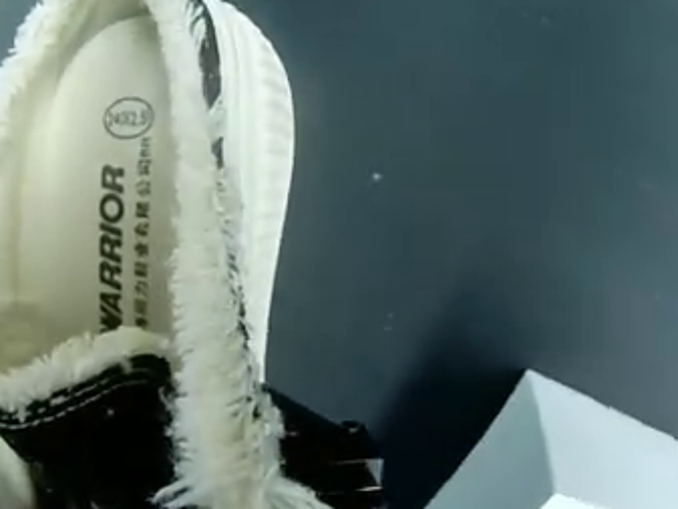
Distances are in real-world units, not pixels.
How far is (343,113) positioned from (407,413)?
0.786ft

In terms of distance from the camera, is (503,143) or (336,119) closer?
(503,143)

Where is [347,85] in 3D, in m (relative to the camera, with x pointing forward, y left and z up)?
(0.297, -0.010, 0.123)

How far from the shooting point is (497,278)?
29.6 cm

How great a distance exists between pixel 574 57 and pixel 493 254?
156 millimetres

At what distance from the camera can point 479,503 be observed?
0.814 ft

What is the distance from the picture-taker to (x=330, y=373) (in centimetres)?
34.4

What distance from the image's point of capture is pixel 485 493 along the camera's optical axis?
25.0 cm

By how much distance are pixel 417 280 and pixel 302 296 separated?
92 millimetres

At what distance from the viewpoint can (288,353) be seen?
1.155 ft

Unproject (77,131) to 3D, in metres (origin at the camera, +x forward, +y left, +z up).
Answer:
(0.090, 0.065, 0.032)

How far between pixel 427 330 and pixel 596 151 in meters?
0.183

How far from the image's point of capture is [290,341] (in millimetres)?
350

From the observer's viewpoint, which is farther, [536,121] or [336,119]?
[336,119]

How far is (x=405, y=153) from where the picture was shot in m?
0.297

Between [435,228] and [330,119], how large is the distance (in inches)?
4.31

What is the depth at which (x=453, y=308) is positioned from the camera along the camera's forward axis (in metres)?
0.308

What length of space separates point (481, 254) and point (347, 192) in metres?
0.109

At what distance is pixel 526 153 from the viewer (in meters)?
0.273

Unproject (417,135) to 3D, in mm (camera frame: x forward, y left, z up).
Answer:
(291, -58, 82)

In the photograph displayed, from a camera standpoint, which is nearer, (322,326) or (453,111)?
(453,111)

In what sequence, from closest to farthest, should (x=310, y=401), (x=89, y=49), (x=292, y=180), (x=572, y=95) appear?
(x=89, y=49)
(x=572, y=95)
(x=292, y=180)
(x=310, y=401)

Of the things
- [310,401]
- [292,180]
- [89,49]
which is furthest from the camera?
[310,401]
